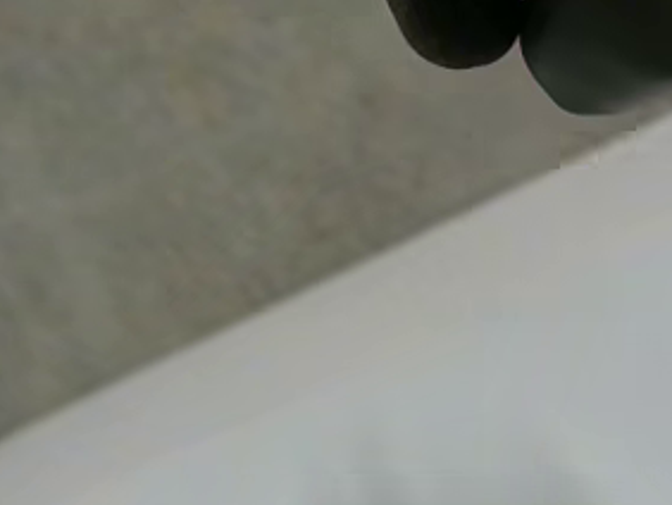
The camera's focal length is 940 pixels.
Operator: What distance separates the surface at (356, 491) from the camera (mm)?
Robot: Looks like 381 mm.
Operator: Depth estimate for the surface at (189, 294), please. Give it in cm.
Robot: The camera is 64.9 cm from the surface at (189, 294).
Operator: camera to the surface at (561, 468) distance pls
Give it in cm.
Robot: Looks like 33.5 cm.
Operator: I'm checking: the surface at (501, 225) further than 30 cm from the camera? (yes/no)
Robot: yes
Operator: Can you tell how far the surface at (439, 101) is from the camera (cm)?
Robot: Roughly 61.8 cm from the viewpoint.
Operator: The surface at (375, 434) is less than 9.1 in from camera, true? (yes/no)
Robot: no
